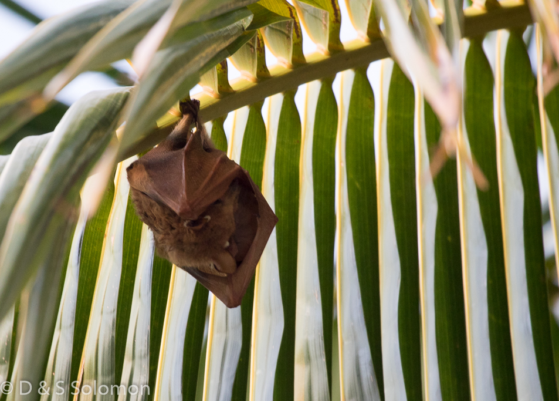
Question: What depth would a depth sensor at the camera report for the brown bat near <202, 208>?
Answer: 48.4 cm

